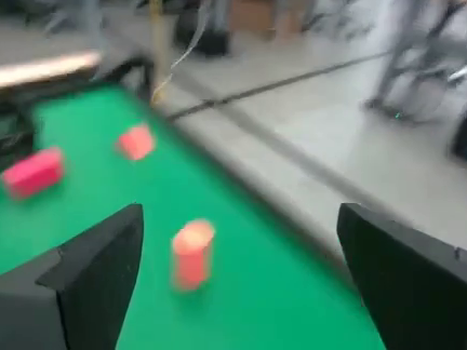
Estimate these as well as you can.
Q: Does a tool sliding straight from the pink-red block at (136, 143) to the red block at (36, 173) move toward the image's left edge?
A: yes
Q: After swapping the pink-red block at (136, 143) with the red block at (36, 173), is the pink-red block at (136, 143) on the left or right side of the red block at (36, 173), as seen by the camera?
A: left
